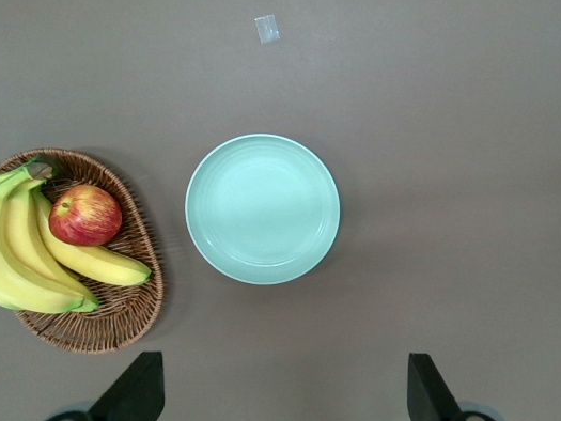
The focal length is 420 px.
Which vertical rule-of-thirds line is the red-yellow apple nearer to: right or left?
left
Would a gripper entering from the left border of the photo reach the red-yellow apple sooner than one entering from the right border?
yes
